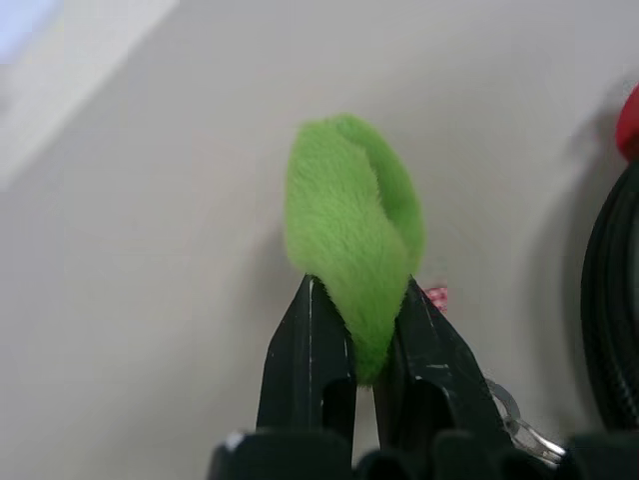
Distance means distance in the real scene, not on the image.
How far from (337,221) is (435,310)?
24 mm

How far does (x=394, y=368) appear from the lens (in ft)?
0.208

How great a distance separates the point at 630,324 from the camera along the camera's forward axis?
0.318ft

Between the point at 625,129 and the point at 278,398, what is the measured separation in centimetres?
13.3

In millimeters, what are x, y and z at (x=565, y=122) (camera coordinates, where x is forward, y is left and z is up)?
(131, -83, 40)

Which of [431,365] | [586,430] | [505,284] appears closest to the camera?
[431,365]

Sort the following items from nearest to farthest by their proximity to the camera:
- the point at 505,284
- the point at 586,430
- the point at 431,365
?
the point at 431,365 → the point at 586,430 → the point at 505,284

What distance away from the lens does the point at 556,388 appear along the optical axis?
103 millimetres

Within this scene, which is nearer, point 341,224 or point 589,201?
point 341,224

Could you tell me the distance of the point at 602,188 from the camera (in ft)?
0.392

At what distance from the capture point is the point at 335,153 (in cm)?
8.0

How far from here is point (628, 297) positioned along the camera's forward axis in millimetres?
99

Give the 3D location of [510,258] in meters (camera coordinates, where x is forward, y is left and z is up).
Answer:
(0.121, -0.059, -0.005)

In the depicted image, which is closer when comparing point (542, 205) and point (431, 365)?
point (431, 365)

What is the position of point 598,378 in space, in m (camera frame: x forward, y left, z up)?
(0.099, -0.071, -0.035)

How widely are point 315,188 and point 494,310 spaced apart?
0.072m

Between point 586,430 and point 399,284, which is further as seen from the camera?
point 586,430

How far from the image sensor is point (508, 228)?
0.408 ft

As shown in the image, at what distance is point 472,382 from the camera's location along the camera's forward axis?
6.2 cm

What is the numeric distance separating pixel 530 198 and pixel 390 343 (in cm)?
8.7

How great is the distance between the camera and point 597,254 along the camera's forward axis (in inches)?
4.31

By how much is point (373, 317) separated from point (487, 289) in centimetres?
6.7
